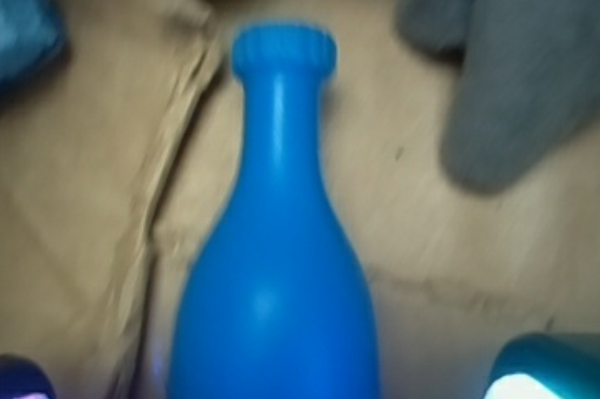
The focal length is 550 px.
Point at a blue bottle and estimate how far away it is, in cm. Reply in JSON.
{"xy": [274, 368], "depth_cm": 7.1}
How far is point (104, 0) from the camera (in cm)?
10.8
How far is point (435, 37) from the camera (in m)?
0.10
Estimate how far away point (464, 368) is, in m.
0.10
